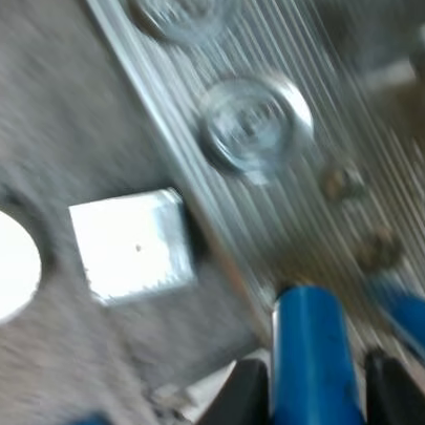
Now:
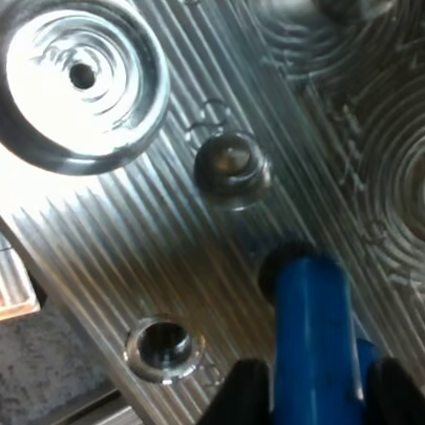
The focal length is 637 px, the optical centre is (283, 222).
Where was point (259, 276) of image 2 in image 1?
[358, 253]
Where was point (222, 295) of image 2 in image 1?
[333, 265]
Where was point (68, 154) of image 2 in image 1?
[244, 170]
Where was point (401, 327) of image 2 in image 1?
out of view
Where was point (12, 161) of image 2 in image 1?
[211, 173]
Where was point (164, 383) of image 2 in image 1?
hidden
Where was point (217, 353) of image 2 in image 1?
hidden
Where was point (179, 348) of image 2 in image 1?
hidden
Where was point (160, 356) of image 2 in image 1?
hidden
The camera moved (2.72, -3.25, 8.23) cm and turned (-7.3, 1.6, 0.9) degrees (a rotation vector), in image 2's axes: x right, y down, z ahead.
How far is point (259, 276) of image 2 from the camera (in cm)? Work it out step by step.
Match in image 1: (358, 253)
Lens distortion: small
Corrected for the turn = (358, 253) rotated by (7.3, -1.6, -0.9) degrees = (340, 171)
Parallax in y = 171 - 276 = -105 px
Pixels from centre = 171 - 222 = -51 px
Depth = (focal length × move down - pixels from centre × move ahead) / parallax = (637 × (-3.25) - (-51) × 8.23) / (-105) = (-2070.25 - (-419.73)) / (-105) = -1650.52 / (-105) = 15.7 cm
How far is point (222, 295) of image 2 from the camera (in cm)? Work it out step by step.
Match in image 1: (333, 265)
Lens distortion: small
Corrected for the turn = (333, 265) rotated by (7.3, -1.6, -0.9) degrees = (315, 183)
Parallax in y = 183 - 295 = -112 px
Pixels from centre = 183 - 222 = -39 px
Depth = (focal length × move down - pixels from centre × move ahead) / parallax = (637 × (-3.25) - (-39) × 8.23) / (-112) = (-2070.25 - (-320.97)) / (-112) = -1749.28 / (-112) = 15.6 cm
